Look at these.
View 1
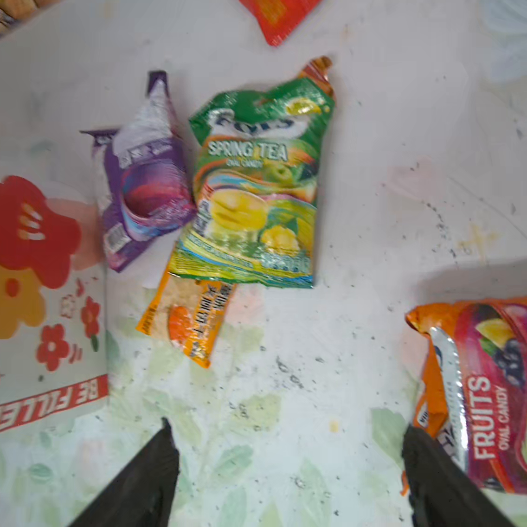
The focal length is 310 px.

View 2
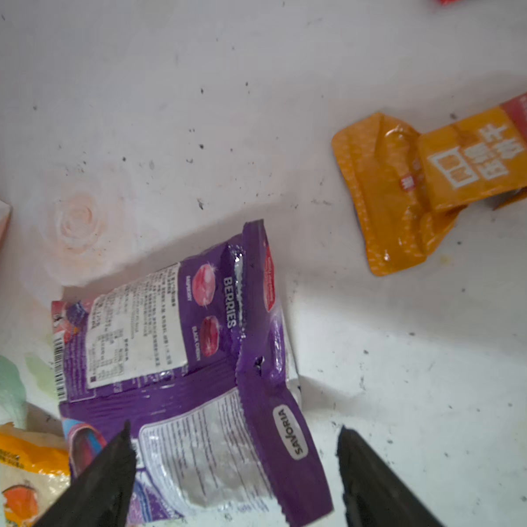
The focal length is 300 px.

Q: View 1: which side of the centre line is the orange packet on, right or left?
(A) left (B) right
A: (A) left
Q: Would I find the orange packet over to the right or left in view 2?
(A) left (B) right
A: (B) right
